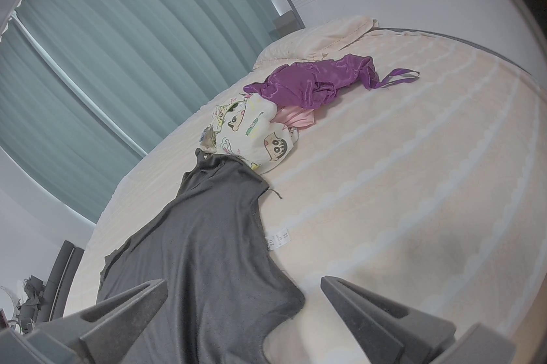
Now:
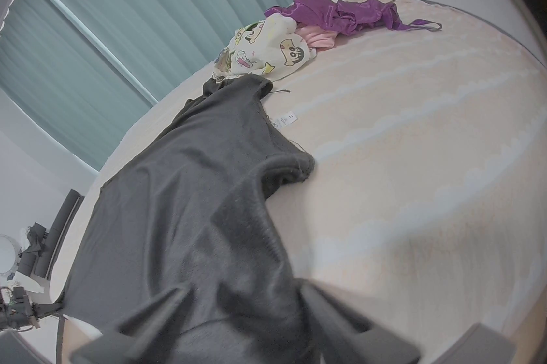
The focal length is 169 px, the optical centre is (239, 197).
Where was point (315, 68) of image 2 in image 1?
[298, 161]
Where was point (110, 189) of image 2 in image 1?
[116, 265]
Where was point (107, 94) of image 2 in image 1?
[97, 147]
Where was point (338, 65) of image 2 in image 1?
[320, 158]
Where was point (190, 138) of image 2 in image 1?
[190, 236]
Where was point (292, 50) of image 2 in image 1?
[275, 144]
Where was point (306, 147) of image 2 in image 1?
[296, 277]
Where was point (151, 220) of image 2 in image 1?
[173, 324]
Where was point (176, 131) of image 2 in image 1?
[174, 219]
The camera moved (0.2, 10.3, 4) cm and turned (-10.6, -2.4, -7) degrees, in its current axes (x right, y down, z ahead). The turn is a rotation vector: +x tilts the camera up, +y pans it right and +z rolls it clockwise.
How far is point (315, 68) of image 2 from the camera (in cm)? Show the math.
Match in image 1: (298, 161)
Lens distortion: too large to triangulate
Depth ≈ 20.5 cm
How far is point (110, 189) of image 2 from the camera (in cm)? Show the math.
Match in image 1: (116, 265)
Lens distortion: too large to triangulate
Depth ≈ 42.5 cm
